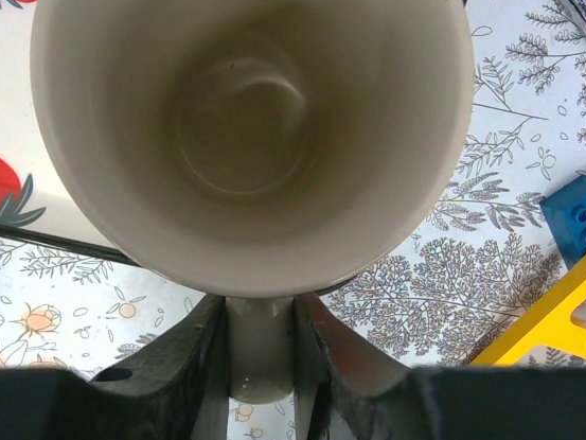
Q1. Estimate the camera's range to the surface at (389, 324).
A: 28.9cm
B: 19.8cm
C: 13.5cm
D: 42.2cm
A1. A: 28.9cm

Q2. Depth-wise, which is further back, the surface at (0, 74) or the surface at (278, 312)?
A: the surface at (0, 74)
B: the surface at (278, 312)
A2. A: the surface at (0, 74)

Q3. Does the surface at (272, 331) sit beyond the 6.2cm mark from the camera?
A: No
B: Yes
A3. B: Yes

Q4. Tell me the distance between the camera and the surface at (15, 150).
A: 3.9cm
B: 6.9cm
C: 21.7cm
D: 12.2cm
A4. C: 21.7cm

Q5. Is the camera closer to the surface at (37, 177) than to the surface at (214, 284)?
A: Yes
B: No
A5. B: No

